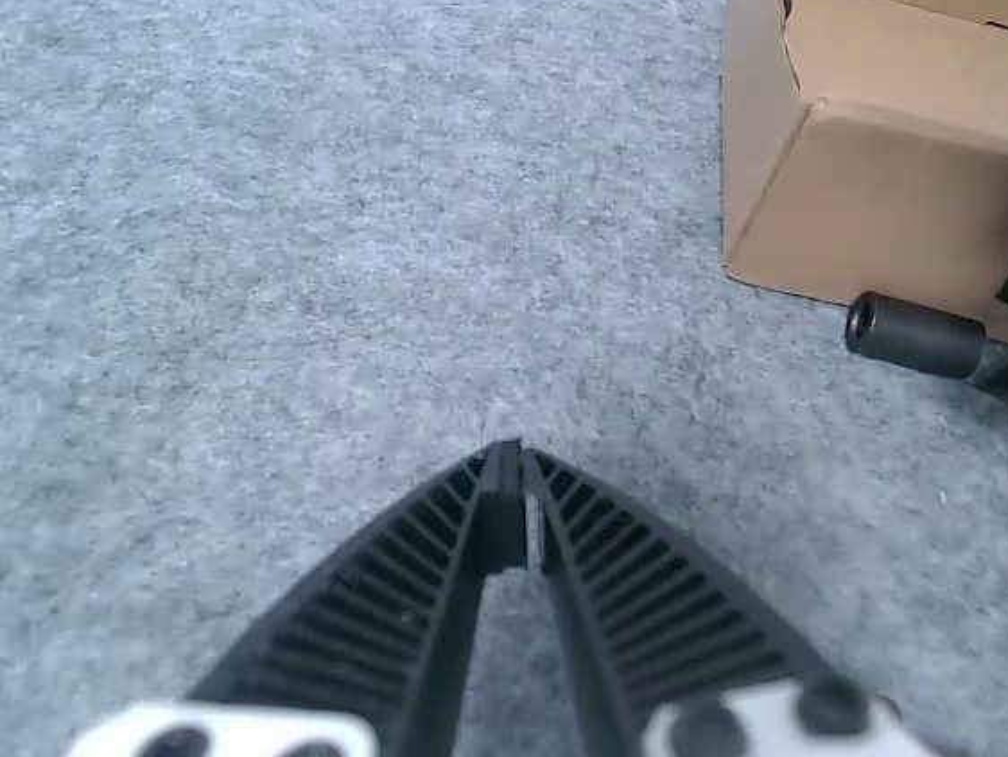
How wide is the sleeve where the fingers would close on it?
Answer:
1.7 cm
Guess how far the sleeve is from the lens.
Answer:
22.8 cm
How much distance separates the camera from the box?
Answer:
20.1 cm
